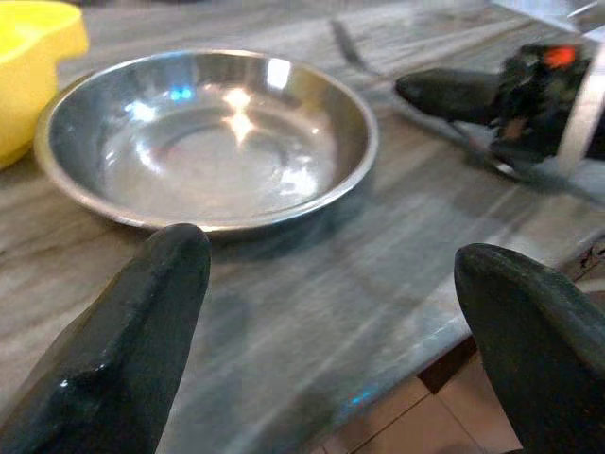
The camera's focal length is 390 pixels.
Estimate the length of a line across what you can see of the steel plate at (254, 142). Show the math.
True span: about 15.0 cm
Opposite edges: (36, 135), (377, 146)
Apparent span = sqrt((377 - 36)^2 + (146 - 135)^2) = 341 px
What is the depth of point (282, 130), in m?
0.222
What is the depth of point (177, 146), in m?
0.204
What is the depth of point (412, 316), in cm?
15.1
